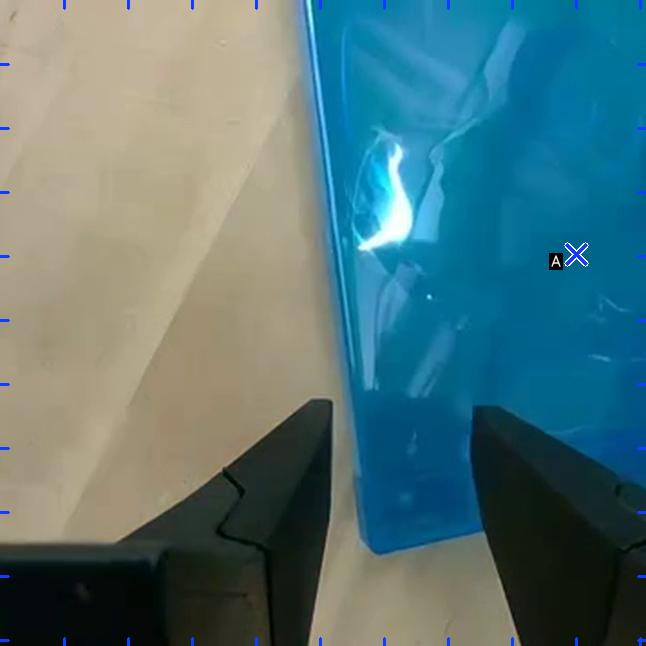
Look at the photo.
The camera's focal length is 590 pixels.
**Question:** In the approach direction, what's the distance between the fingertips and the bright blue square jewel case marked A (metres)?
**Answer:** 0.048 m

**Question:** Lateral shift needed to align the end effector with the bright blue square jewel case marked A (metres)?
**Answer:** 0.044 m right

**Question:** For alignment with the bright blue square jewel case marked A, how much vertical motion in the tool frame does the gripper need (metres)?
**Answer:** 0.023 m up

